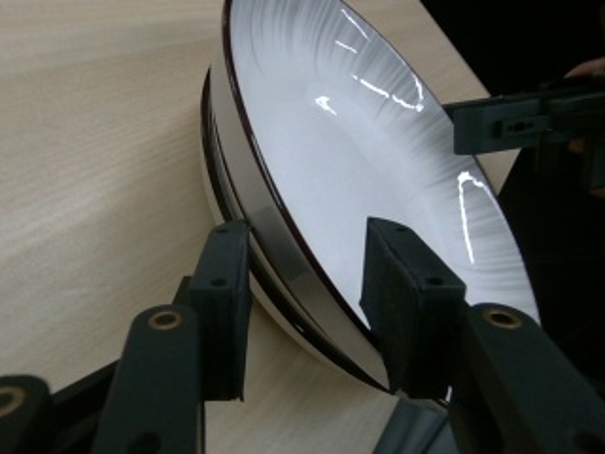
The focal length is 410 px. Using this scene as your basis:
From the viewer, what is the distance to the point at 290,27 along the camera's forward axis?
7.46 inches

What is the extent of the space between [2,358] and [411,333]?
10.3 centimetres

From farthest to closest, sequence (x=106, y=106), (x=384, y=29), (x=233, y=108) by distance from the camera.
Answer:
(x=384, y=29), (x=106, y=106), (x=233, y=108)

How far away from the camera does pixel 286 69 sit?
193mm

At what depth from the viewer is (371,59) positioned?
223 millimetres

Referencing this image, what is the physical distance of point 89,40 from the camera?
159mm

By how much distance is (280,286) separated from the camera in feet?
0.34

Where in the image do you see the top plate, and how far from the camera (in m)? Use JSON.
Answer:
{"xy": [348, 122], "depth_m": 0.221}

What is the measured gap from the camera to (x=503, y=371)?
2.25 inches

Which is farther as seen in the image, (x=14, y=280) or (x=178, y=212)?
(x=178, y=212)

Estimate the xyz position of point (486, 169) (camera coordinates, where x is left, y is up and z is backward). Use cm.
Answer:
(-16.1, 5.1, -36.9)

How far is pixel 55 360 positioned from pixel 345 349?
80mm

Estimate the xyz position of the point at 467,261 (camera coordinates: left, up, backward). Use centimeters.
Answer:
(-8.5, -1.8, -21.8)

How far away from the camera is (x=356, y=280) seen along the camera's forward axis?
178 mm

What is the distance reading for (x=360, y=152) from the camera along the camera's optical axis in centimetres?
22.0

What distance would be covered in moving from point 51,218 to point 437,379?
11.8cm

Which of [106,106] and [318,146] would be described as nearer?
[106,106]

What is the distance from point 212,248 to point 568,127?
204mm
